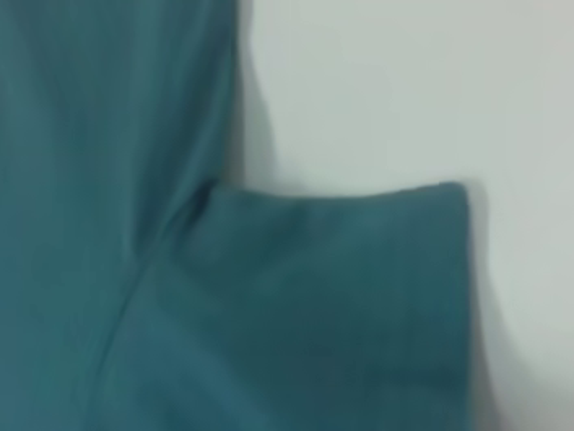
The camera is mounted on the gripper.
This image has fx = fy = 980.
Given 400 mm, is the spot at (477,98) nearer the camera than that? Yes.
Given 200 mm, is the spot at (547,363) nearer the camera than that? No.
Given 500 mm, is the spot at (77,184) nearer the camera than that? Yes.
Given 200 mm, is the spot at (93,239) nearer the camera than that? No.
Given 200 mm, is the spot at (208,410) nearer the camera than that? No.
Given 200 mm, is the spot at (542,316) nearer the camera than that? No.
